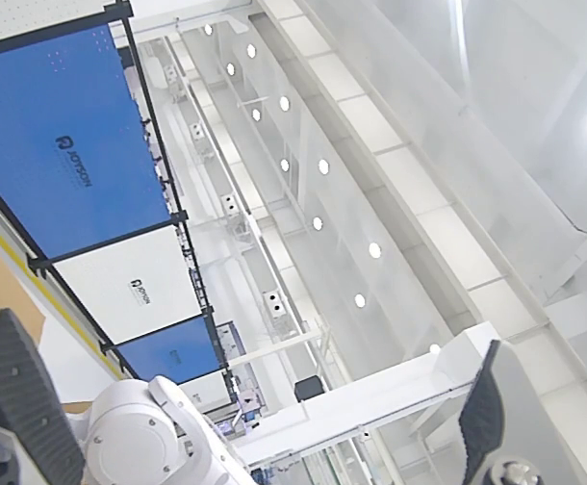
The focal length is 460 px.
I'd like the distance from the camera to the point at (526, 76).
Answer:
Around 203.3 in.
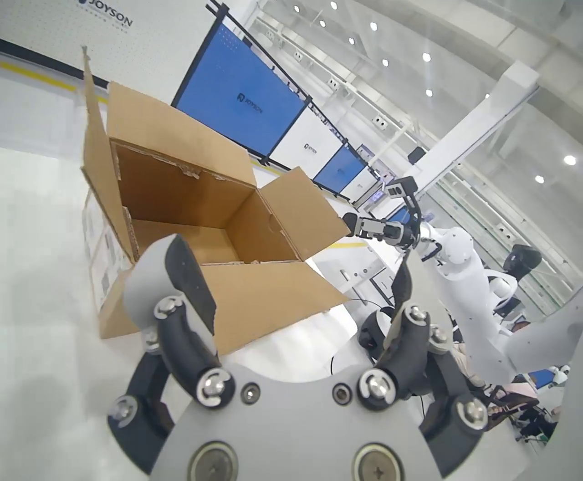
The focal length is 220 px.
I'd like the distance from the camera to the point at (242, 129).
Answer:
Around 109.0 in.
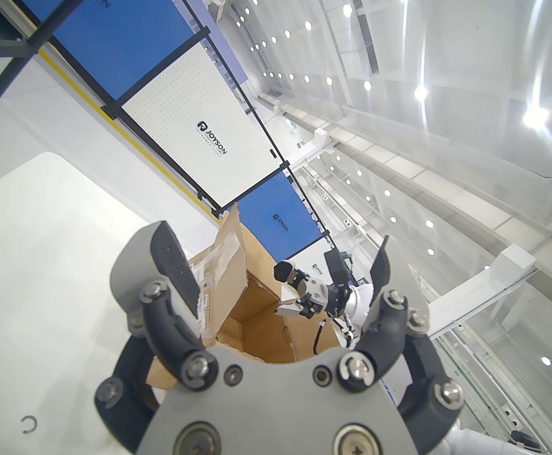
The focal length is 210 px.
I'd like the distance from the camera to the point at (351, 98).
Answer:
Around 270.3 in.
